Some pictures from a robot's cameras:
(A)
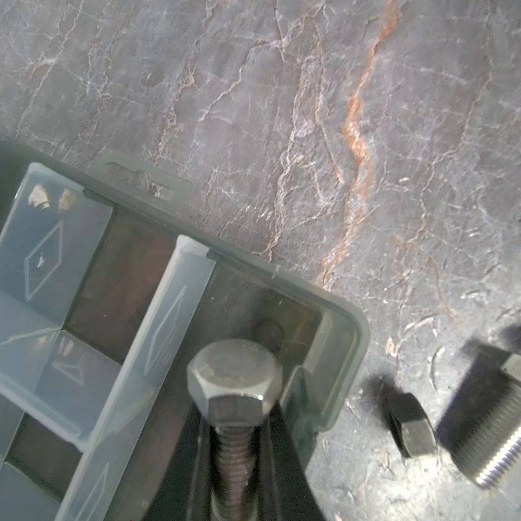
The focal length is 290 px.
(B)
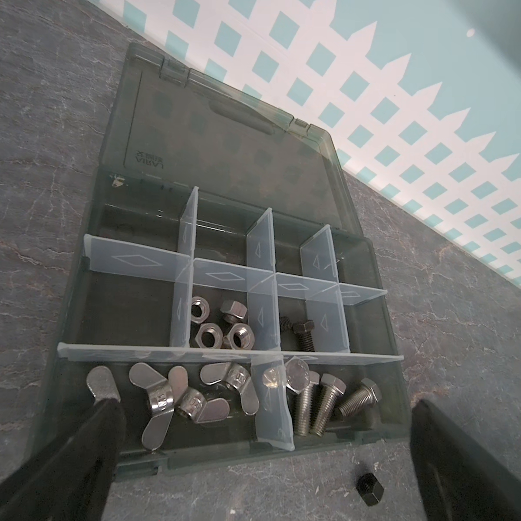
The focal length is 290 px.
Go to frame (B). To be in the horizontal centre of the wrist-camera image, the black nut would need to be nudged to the left.
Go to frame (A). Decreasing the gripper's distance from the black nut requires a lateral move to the right.
